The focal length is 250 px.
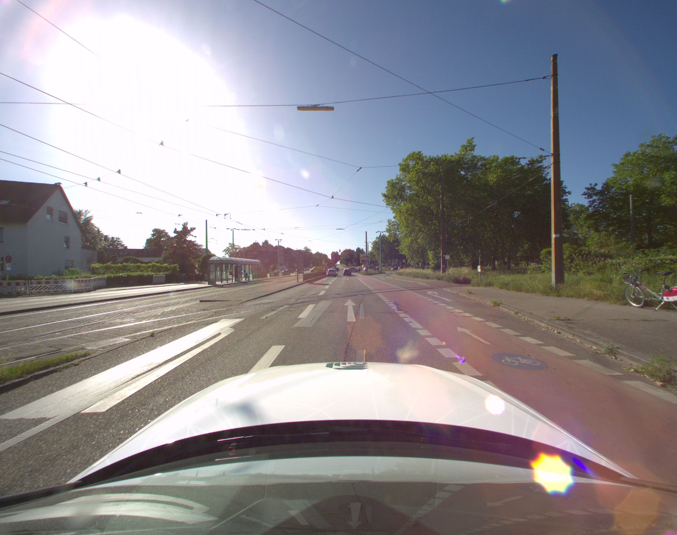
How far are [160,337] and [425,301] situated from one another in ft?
30.6

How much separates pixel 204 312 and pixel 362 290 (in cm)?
999

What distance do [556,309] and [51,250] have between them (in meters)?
43.0

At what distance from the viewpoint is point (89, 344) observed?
543cm

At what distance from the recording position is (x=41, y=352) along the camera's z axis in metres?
4.73

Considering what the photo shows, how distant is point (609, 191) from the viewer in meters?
36.6

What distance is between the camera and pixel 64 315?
9.01m

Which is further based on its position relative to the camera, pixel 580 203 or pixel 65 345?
pixel 580 203

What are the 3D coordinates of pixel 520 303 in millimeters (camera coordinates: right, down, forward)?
(6449, 1335, 9234)

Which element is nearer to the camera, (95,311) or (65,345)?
(65,345)

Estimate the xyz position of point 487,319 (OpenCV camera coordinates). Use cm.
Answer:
(413, 152, 723)

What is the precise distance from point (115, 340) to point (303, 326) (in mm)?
4101

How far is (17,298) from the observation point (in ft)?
53.6

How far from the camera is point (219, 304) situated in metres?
10.5

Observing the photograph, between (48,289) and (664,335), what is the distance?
34489 millimetres

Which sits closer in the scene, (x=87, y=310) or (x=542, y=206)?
(x=87, y=310)

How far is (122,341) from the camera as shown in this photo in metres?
5.46

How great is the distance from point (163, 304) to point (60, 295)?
1283 centimetres

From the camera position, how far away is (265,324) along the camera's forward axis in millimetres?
7065

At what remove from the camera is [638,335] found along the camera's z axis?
4886 mm

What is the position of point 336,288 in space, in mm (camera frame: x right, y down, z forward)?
(-519, 1655, 18748)

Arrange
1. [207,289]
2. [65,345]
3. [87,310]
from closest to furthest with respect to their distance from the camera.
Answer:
[65,345] → [87,310] → [207,289]

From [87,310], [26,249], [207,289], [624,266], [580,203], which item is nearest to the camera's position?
[87,310]
